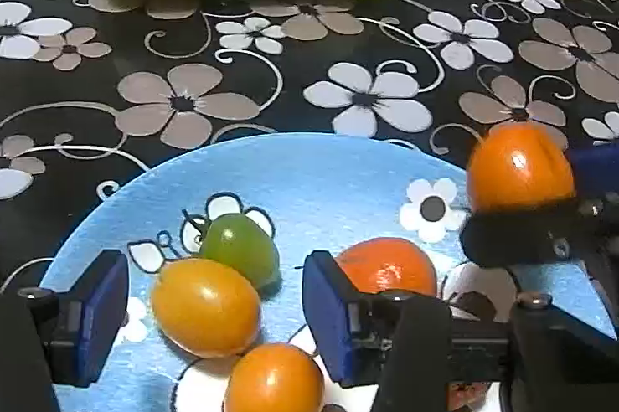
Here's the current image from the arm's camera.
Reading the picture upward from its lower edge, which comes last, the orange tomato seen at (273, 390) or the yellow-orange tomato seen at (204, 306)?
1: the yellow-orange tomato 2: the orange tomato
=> 1
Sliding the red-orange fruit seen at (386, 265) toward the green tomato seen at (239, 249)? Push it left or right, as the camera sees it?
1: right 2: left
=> 2
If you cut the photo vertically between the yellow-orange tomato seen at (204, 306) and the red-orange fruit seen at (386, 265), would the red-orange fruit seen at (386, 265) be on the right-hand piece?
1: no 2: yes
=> 2
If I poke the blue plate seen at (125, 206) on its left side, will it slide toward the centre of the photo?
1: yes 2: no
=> 1
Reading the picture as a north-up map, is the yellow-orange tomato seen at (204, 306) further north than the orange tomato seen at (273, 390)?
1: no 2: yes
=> 2
